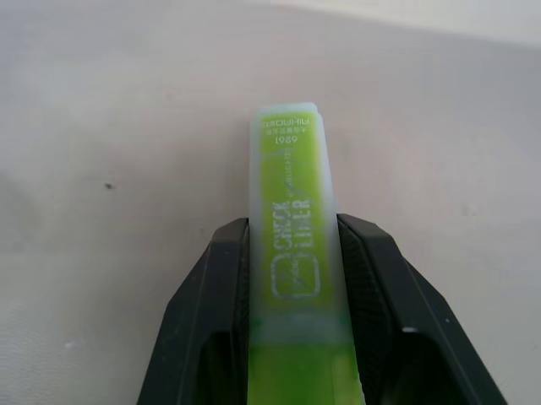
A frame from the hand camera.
Between the lime-green highlighter at x=292, y=211 and the spot at x=328, y=388, the distance is 0.042 metres.
Between the spot at x=284, y=278 and the spot at x=374, y=245, the distance is 0.022 metres.
Between the spot at x=254, y=188 and the spot at x=224, y=251, the distance is 0.028 metres.
Between the spot at x=317, y=299 and the spot at x=356, y=288, the distance is 0.009 metres.
The scene depth at the spot at x=284, y=278 is 0.079 metres.
